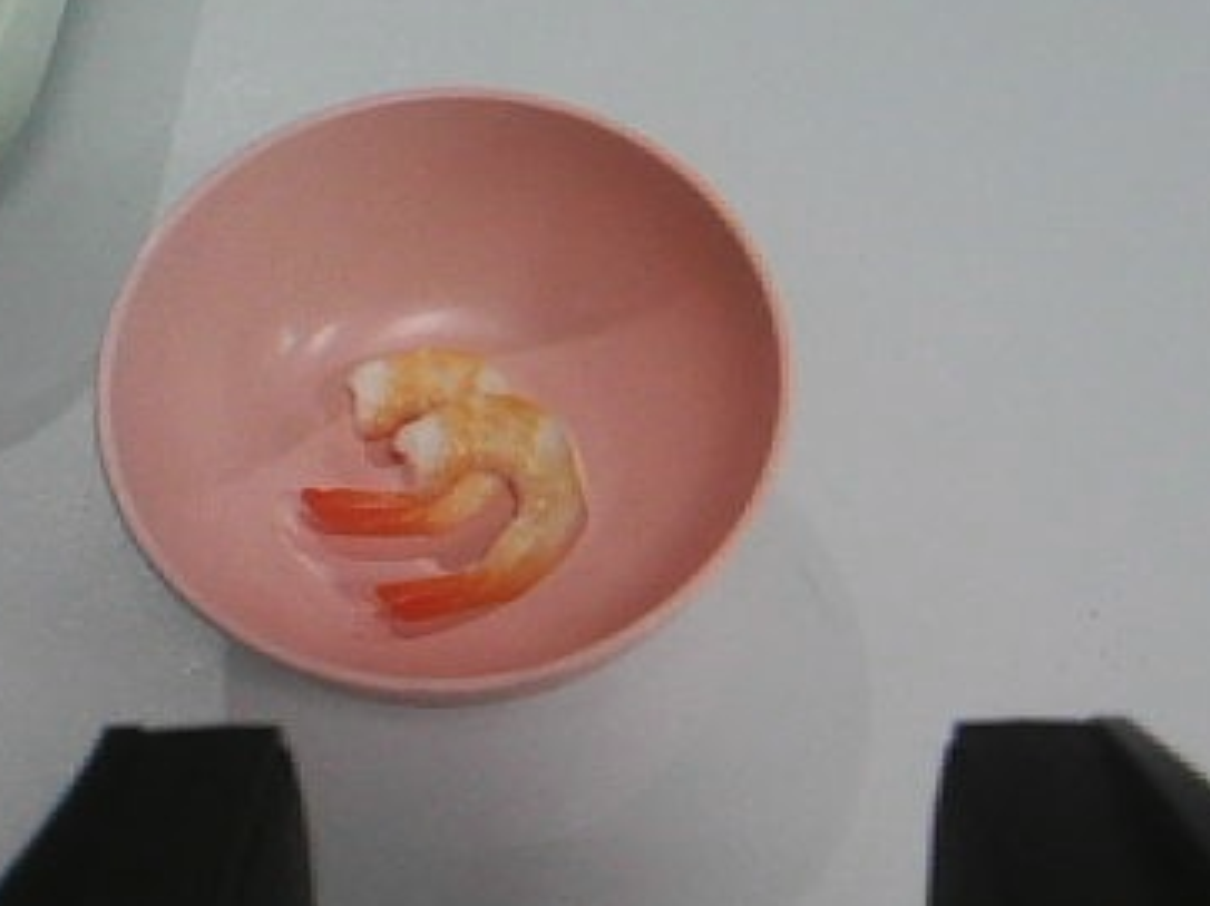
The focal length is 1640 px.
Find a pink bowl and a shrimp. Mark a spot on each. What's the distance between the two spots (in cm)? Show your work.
Pink bowl: at (519, 232), depth: about 36.9 cm
Shrimp: at (506, 439), depth: about 35.8 cm
Difference across the image: about 4.6 cm
Depth difference = 36.9 - 35.8 = 1.1 cm
Straight-line distance = sqrt(difference across the image^2 + depth difference^2) = sqrt(4.6^2 + 1.1^2) = 4.7 cm
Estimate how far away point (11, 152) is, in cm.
41.5
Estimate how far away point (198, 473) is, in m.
0.341
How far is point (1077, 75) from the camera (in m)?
0.435
